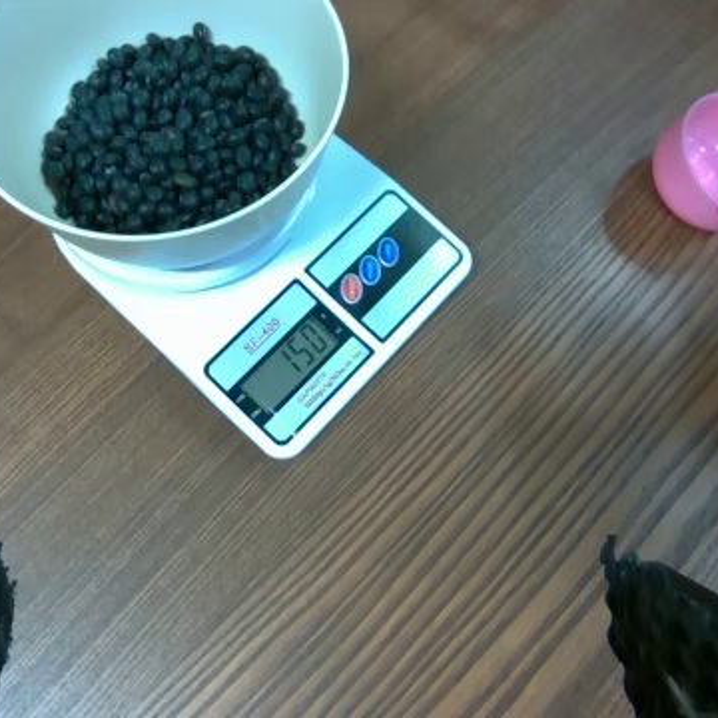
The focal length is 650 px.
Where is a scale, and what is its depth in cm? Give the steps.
Pixel: (280, 322)
Edge pixels: (168, 357), (361, 158)
Apparent size = √((361 - 168)² + (357 - 158)²) = 277 px
Actual size ≈ 14.9 cm
Depth = focal length · actual size / apparent size = 650 · 14.9 / 277 = 35.0 cm
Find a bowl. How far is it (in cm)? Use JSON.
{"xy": [32, 46], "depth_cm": 30.4}
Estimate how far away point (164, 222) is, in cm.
30.5
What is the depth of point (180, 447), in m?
0.328
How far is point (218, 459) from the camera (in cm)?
32.6
